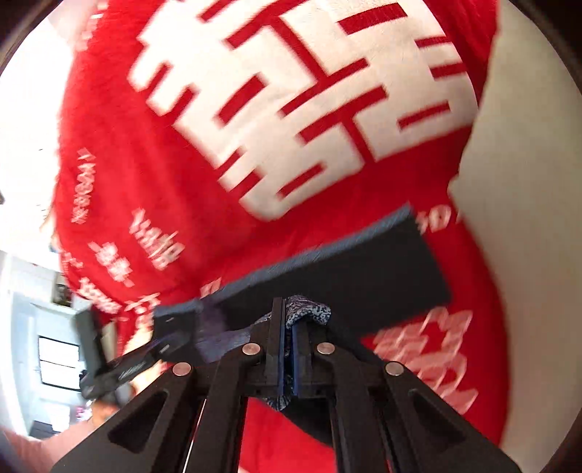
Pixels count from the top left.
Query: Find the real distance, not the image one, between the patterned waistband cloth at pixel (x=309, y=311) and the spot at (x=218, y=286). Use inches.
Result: 16.9 in
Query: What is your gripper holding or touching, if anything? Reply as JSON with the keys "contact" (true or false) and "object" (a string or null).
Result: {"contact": true, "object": "patterned fabric on a dark garment"}
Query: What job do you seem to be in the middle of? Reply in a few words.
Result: Folding a dark garment
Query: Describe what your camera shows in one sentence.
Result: Black gripper jaws reach to a dark garment with a patterned part, lying on a red cloth with large white designs, while another black device is visible at the left.
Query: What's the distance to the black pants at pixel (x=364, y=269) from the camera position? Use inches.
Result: 10.7 in
